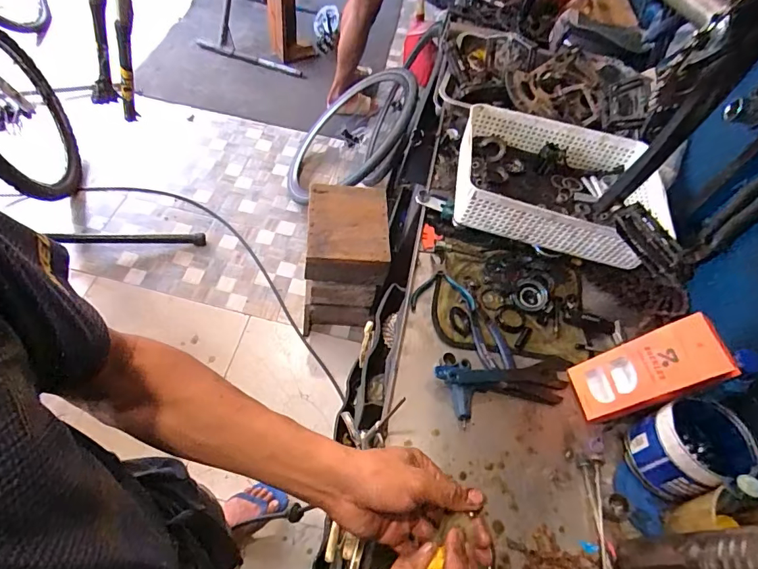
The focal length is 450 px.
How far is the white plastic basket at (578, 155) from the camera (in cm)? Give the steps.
Edges: (457, 166), (672, 220)
Physical size ≈ 38.2 cm
Apparent size = √((672 - 457)² + (220 - 166)²) = 222 px
Distance from the camera = focal length · physical size / apparent size = 450 · 38.2 / 222 = 77.4 cm
